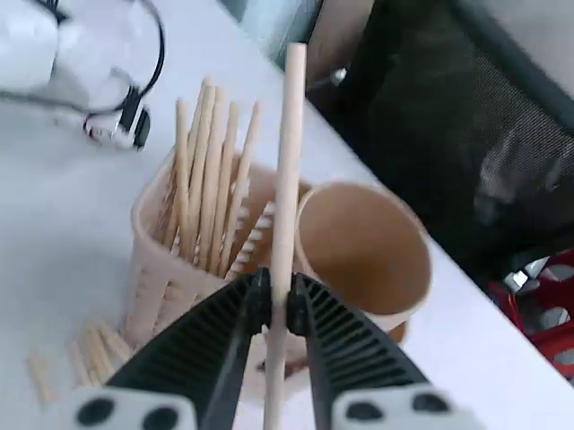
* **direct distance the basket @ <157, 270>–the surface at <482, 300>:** 40 cm
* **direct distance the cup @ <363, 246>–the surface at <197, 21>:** 41 cm
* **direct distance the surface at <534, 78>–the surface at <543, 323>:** 133 cm
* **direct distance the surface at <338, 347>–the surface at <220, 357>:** 3 cm
